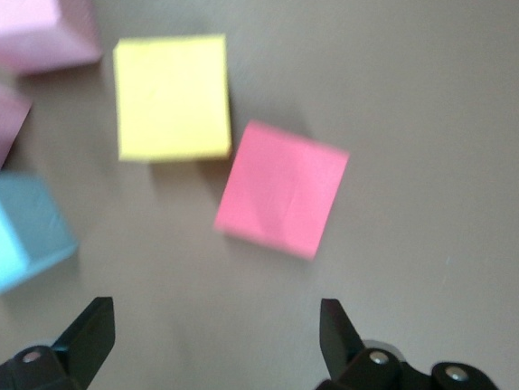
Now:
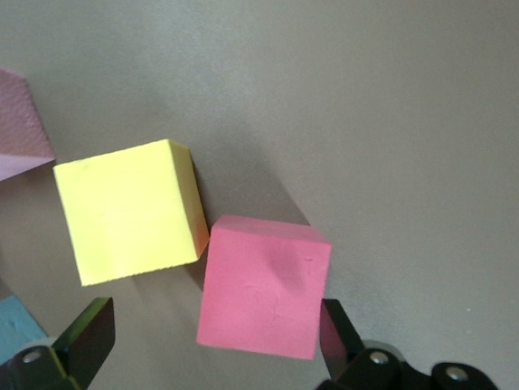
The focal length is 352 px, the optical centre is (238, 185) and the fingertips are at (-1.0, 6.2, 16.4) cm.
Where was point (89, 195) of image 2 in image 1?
[143, 75]
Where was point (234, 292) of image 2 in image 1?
[255, 186]
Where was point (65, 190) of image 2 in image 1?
[122, 67]
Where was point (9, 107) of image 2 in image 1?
out of view
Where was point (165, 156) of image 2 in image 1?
[219, 52]
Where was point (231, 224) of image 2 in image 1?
[262, 129]
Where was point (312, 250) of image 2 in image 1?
[329, 161]
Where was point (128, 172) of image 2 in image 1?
[182, 61]
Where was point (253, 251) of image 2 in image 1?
[278, 154]
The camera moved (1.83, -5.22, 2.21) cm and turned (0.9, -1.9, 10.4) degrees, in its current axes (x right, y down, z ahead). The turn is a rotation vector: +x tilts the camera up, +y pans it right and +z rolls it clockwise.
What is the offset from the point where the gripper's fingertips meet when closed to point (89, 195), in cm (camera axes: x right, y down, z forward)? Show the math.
Match in image 1: (143, 75)
Lens distortion: small
With the camera's turn undone = (143, 75) rotated by (-0.9, 1.9, -10.4) degrees = (138, 100)
Shift in y = 100 - 195 = -95 px
Pixels from centre = 100 - 185 = -85 px
Depth = (focal length · move down - pixels from centre · move ahead) / shift = (352 · (-5.22) - (-85) · 2.21) / (-95) = (-1837.44 - (-187.85)) / (-95) = -1649.59 / (-95) = 17.4 cm
Right of the camera = (x - centre x) · depth / focal length = (89 - 238) · 17.4 / 352 = -7.4 cm
Down from the camera = (y - centre y) · depth / focal length = (195 - 185) · 17.4 / 352 = 0.5 cm
Offset = (right, down, depth) - fingertips = (-7.4, 0.5, 17.4) - (-1.0, 6.2, 16.4) = (-6.4, -5.7, 1.0) cm
Is that point where the fingertips would close? no
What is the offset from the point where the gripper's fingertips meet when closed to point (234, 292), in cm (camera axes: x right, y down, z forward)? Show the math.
Match in image 1: (255, 186)
Lens distortion: small
With the camera's turn undone = (255, 186) rotated by (-0.9, 1.9, -10.4) degrees = (267, 187)
Shift in y = 187 - 292 = -105 px
Pixels from centre = 187 - 185 = 2 px
Depth = (focal length · move down - pixels from centre · move ahead) / shift = (352 · (-5.22) - 2 · 2.21) / (-105) = (-1837.44 - 4.42) / (-105) = -1841.86 / (-105) = 17.5 cm
Right of the camera = (x - centre x) · depth / focal length = (234 - 238) · 17.5 / 352 = -0.2 cm
Down from the camera = (y - centre y) · depth / focal length = (292 - 185) · 17.5 / 352 = 5.3 cm
Offset = (right, down, depth) - fingertips = (-0.2, 5.3, 17.5) - (-1.0, 6.2, 16.4) = (0.8, -0.9, 1.1) cm
Is that point where the fingertips would close? maybe
